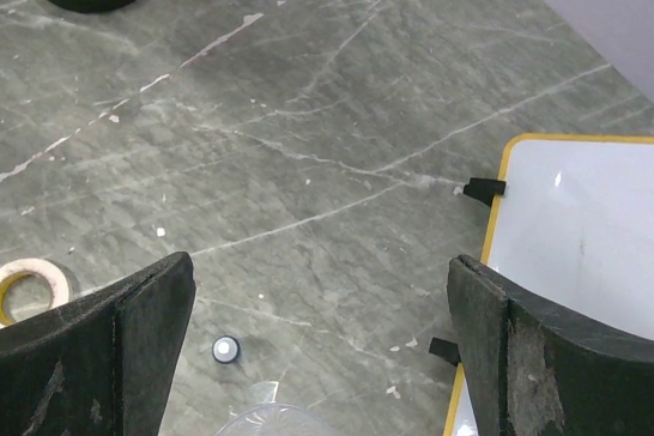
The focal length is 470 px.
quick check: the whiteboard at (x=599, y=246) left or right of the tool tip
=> right
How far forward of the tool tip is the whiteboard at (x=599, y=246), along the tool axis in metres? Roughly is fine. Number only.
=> 0.13
